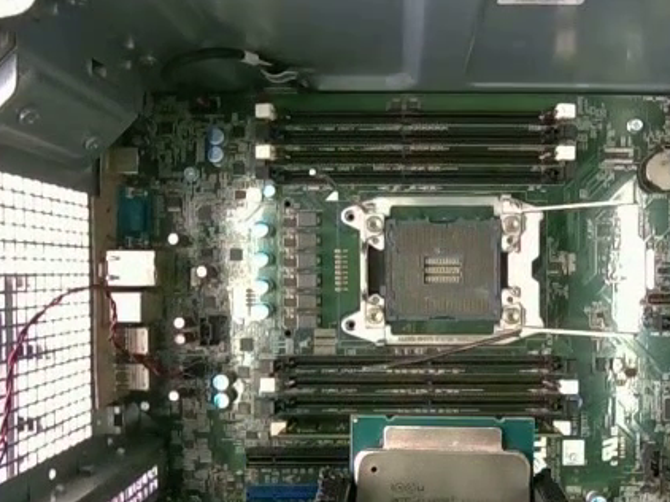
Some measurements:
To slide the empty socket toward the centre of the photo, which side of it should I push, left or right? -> right
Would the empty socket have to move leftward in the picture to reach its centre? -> yes
